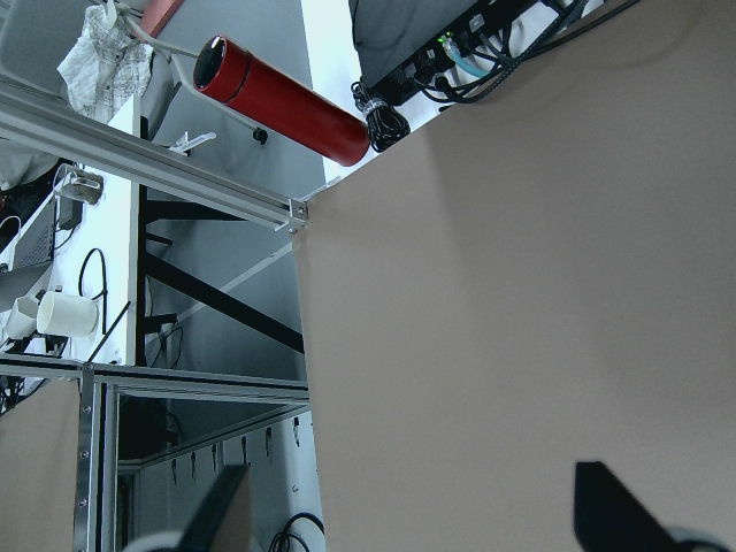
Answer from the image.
Estimate the camera's range to the point at x=71, y=117. (in cm) Round it. Spell it out.
Fifty centimetres
So how far away from us is the point at x=308, y=25 in this picture, in cm? Round it. Spell it out.
Eighty-six centimetres
What's the straight distance from the point at x=403, y=439 over to the point at x=464, y=297, in cm? Round it. Spell it out.
Fifteen centimetres
Do you think the point at x=579, y=17 or the point at x=576, y=370 is closer to the camera?
The point at x=576, y=370
I want to know how far the point at x=728, y=64 is from the camera. (in cm) Round it. Spell it out.
Thirty-seven centimetres
